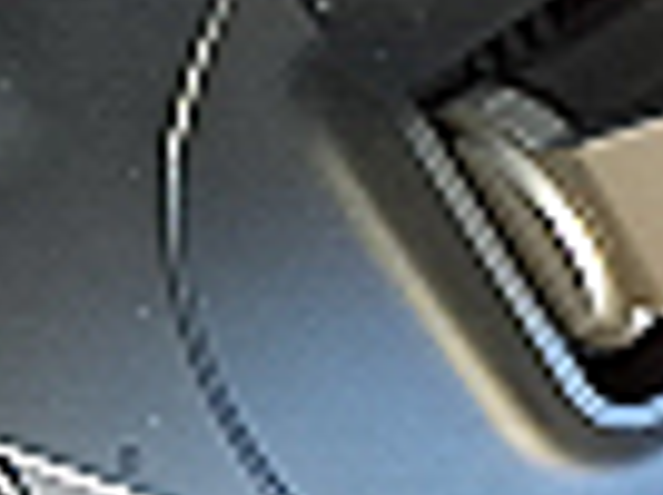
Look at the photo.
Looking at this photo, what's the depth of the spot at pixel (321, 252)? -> Close to 15.9 in.
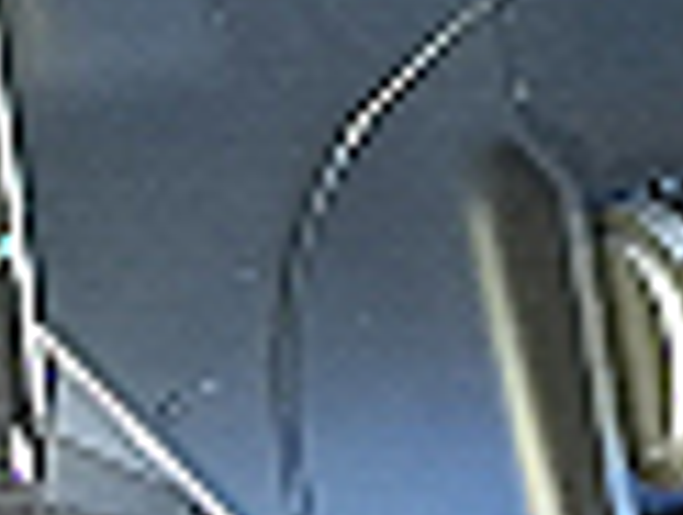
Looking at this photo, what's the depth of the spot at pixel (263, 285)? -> Close to 17.4 in.
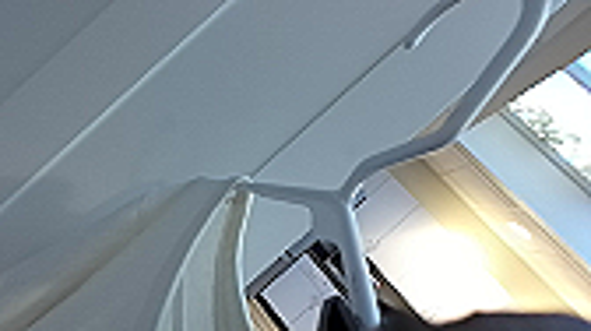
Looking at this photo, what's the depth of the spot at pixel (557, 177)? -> Close to 86.2 in.
